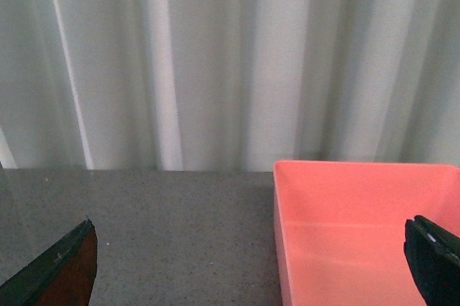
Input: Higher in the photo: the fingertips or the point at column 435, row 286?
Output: The fingertips are higher in the photo.
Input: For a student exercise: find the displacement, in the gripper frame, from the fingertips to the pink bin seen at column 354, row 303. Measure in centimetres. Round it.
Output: 15 centimeters right, 30 centimeters down and 20 centimeters forward in the hand's frame.
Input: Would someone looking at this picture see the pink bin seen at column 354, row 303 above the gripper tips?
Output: No.
